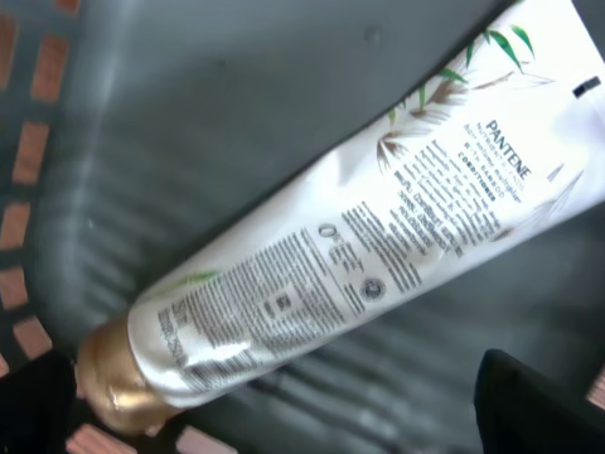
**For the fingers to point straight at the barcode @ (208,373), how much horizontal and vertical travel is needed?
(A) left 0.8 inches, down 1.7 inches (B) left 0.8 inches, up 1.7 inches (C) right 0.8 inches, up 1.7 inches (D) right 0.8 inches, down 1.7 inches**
(A) left 0.8 inches, down 1.7 inches

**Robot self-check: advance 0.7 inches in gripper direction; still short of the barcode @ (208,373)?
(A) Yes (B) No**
(A) Yes

